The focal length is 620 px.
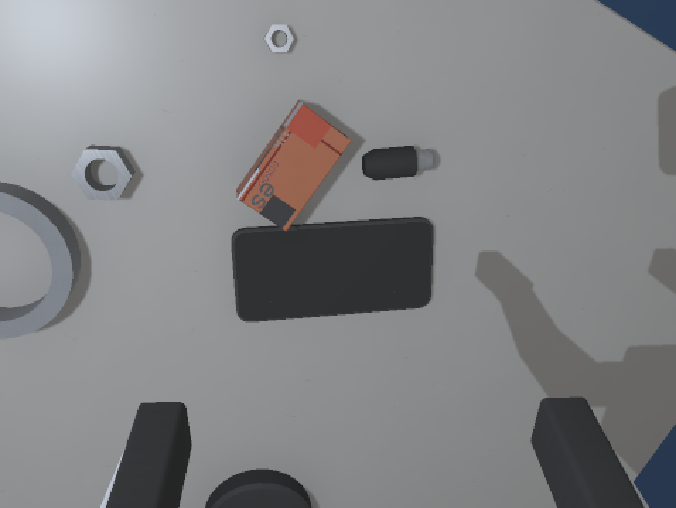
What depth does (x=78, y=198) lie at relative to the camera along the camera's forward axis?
16.11 inches

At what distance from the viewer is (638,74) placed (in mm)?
446

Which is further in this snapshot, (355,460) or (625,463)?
(625,463)

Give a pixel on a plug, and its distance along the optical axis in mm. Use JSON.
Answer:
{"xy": [396, 162], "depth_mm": 415}

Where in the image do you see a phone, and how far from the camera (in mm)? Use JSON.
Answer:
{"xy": [333, 268], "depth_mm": 445}

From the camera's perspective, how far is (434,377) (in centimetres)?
49.7

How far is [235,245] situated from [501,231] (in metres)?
0.20

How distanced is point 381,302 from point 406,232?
55 millimetres

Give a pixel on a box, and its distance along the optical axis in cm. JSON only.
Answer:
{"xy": [292, 166], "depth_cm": 39.5}

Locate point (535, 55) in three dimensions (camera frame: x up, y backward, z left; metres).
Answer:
(0.135, -0.430, -0.135)

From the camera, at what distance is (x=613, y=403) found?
0.53 metres

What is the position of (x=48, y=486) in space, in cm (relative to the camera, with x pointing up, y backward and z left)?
(-18.0, -47.2, 22.5)

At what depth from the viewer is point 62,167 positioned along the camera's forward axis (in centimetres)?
40.2

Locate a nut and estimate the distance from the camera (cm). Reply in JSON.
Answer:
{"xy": [287, 38], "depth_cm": 39.2}

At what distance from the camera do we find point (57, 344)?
17.24 inches

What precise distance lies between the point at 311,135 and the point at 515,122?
0.497ft

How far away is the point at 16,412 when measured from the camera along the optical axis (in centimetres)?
44.9

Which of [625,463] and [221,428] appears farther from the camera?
[625,463]

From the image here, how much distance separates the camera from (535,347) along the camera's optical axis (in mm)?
504

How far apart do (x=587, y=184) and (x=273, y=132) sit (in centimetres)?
23.6

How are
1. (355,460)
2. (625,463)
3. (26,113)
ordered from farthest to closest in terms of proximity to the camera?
(625,463), (355,460), (26,113)
